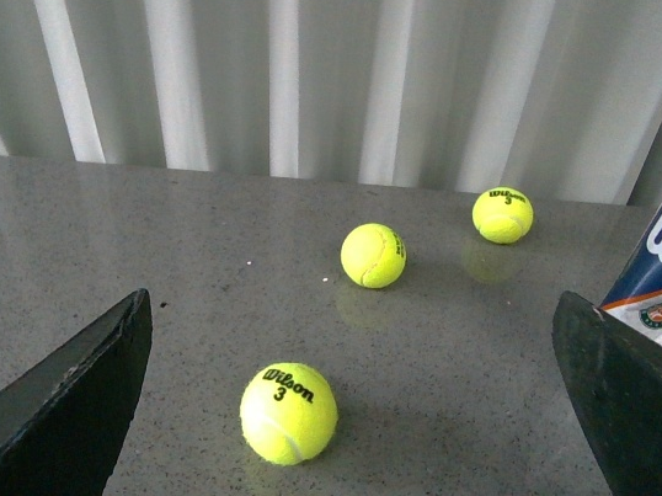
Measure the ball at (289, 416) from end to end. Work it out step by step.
Physical span ≈ 6.7 cm
Opposite edges: (289, 362), (289, 465)
Span in pixels = 465 − 362 = 103 px
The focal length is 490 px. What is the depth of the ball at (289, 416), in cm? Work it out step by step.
Depth = focal length × physical span / span in pixels = 490 × 6.7 / 103 = 31.9 cm
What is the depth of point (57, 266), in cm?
52.4
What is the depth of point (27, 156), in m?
0.766
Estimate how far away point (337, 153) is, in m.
0.710
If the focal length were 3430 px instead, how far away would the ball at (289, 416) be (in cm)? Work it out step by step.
Depth = focal length × physical span / span in pixels = 3430 × 6.7 / 103 = 223.1 cm
